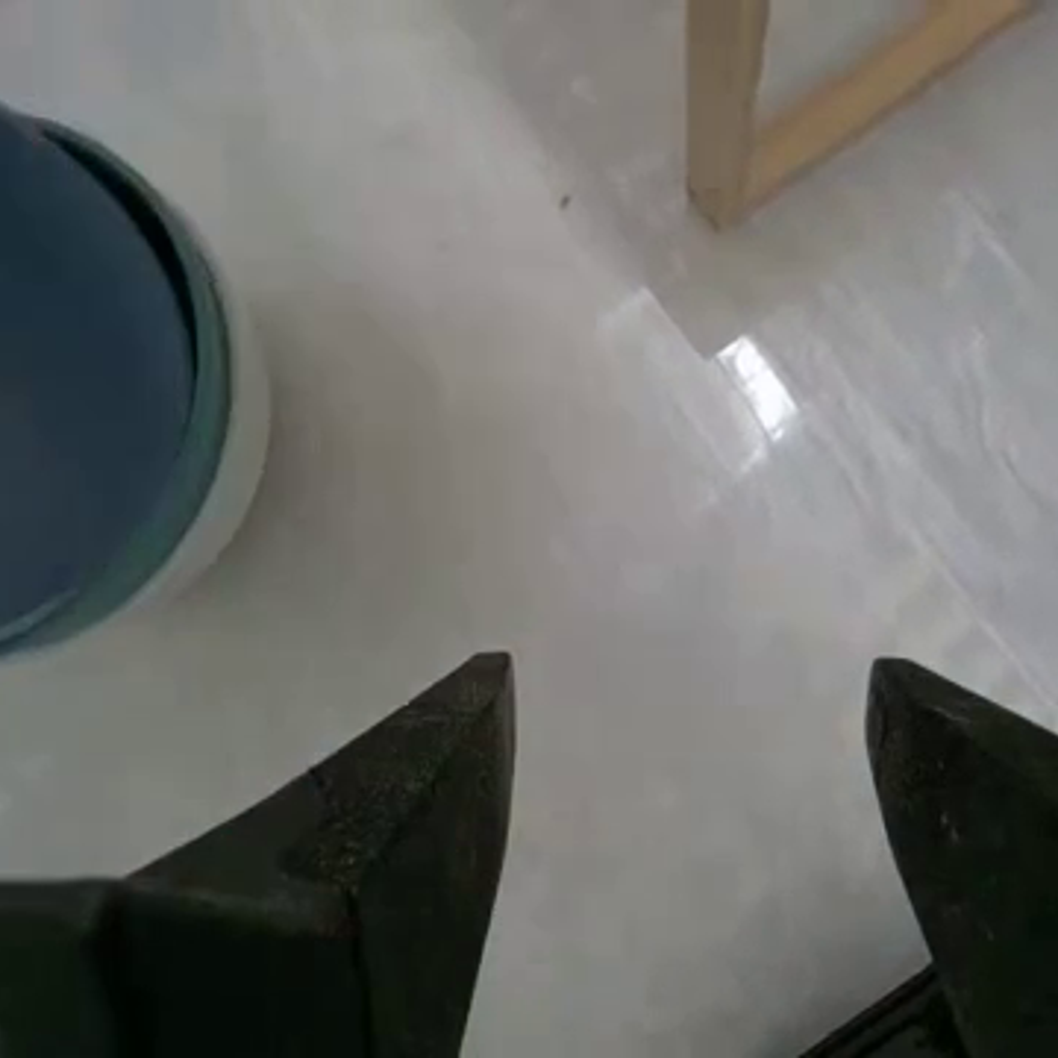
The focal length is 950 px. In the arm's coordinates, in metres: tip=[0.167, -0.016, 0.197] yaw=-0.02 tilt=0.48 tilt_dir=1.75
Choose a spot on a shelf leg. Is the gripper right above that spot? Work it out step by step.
Shelf leg: pixel (730, 119)
Spot straight below the gripper: (706, 663)
Gap right in the image ≈ 0.008 m
Gap up in the image ≈ 0.147 m
Image right, in the arm's axes = (cos(yaw), sin(yaw)) = (cos(-0.02), sin(-0.02)) = (1.000, -0.020)
Image up, in the arm's axes = (-sin(yaw), cos(yaw)) = (0.020, 1.000)
Move = gap right * image right + gap up * image up = 0.008 * (1.000, -0.020) + 0.147 * (0.020, 1.000) = (0.011, 0.147) m
New position = tip + move = (0.167, -0.016) + (0.011, 0.147) = (0.178, 0.131) m
Length of the move = sqrt(0.011^2 + 0.147^2) = 0.147 m
Lined up (within 0.02 m)? 0.147 >= 0.02, so no
